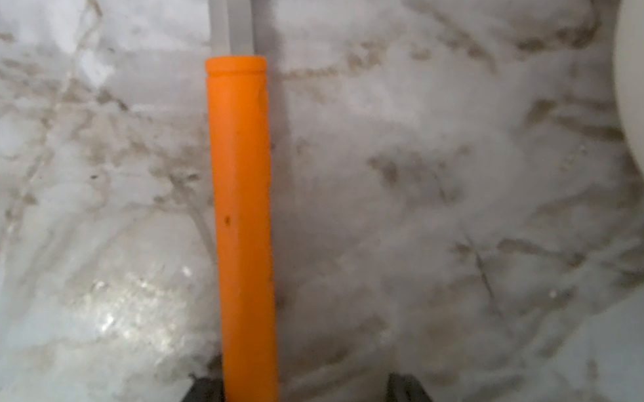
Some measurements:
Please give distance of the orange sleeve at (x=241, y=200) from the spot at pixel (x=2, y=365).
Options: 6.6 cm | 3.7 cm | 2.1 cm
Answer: 6.6 cm
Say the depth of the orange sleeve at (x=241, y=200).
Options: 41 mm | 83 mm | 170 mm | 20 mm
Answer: 83 mm
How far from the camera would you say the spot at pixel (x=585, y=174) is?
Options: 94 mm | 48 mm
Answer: 94 mm
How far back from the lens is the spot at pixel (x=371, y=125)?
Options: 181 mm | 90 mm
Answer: 90 mm
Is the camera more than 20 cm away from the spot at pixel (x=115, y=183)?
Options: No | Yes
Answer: No
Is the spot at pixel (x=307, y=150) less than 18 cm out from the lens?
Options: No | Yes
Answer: Yes
